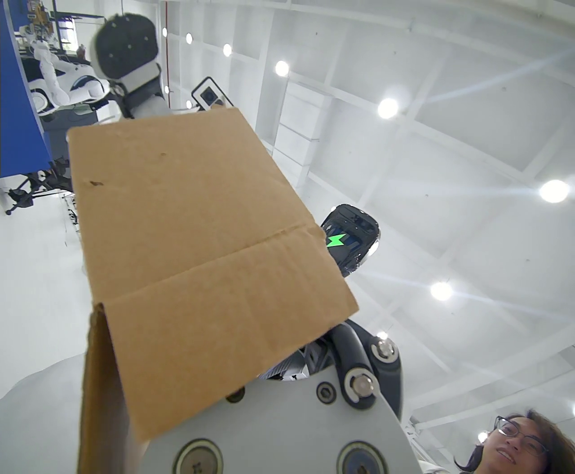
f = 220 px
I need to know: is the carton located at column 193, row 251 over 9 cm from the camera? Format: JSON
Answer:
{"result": false}
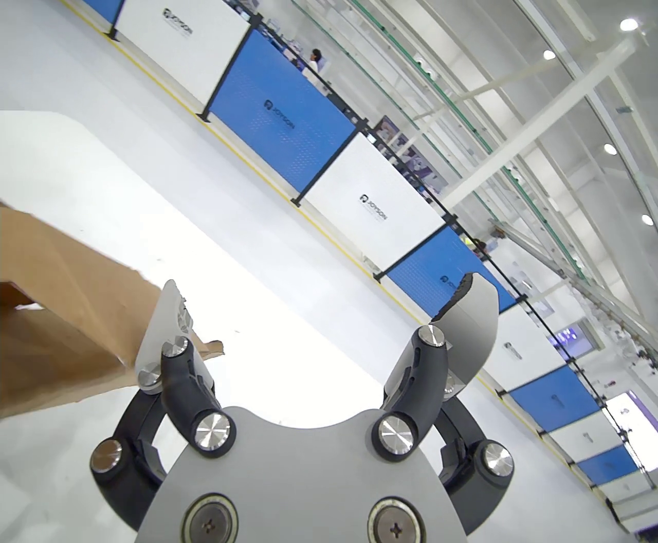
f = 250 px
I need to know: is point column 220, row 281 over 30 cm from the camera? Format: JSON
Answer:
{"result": true}
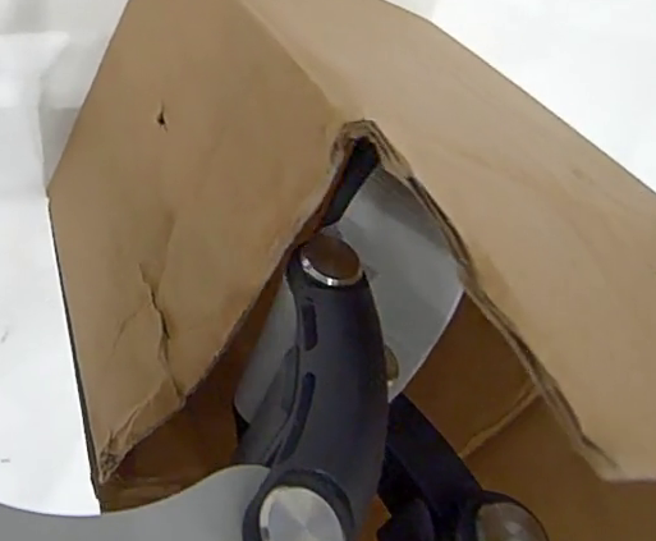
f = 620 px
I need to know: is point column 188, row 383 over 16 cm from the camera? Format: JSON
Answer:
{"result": false}
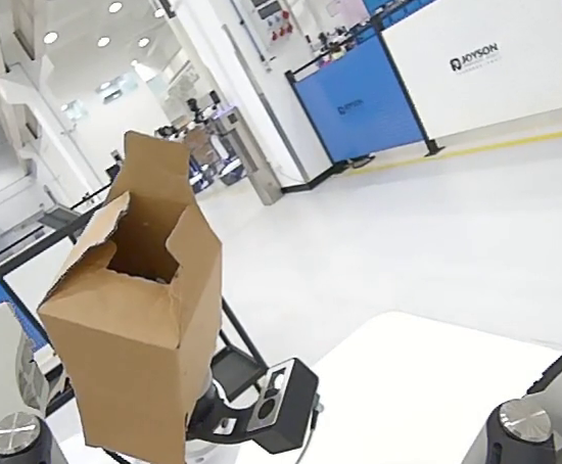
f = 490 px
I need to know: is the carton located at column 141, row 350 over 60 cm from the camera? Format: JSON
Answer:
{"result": false}
